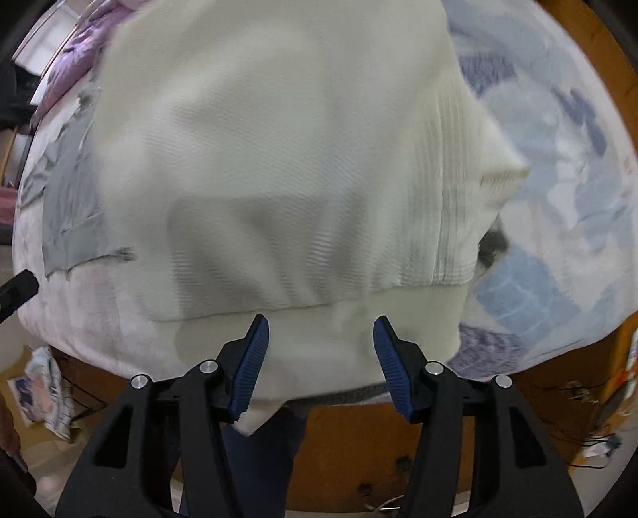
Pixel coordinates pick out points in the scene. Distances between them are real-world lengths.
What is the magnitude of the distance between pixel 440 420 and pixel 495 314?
5.71 inches

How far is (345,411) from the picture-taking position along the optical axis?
0.781m

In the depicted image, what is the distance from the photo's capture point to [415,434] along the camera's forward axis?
2.455 feet

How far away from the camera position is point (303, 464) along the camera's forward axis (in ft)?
2.573

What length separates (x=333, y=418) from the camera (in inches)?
30.87

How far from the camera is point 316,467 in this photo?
2.556ft

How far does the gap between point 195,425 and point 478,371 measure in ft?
0.734

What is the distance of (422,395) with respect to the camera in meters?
0.067

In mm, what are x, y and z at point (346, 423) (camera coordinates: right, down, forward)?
(111, 618, 779)

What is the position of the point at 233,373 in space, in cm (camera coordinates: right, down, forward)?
(-3.0, 4.1, 7.8)

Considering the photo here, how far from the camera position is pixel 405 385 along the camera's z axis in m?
0.074

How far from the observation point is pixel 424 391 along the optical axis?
0.225ft

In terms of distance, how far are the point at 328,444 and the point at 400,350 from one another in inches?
38.85

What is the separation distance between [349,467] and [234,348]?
1.100 m

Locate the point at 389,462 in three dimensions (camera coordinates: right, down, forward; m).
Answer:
(0.311, 0.869, 0.752)

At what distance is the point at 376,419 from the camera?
769 millimetres
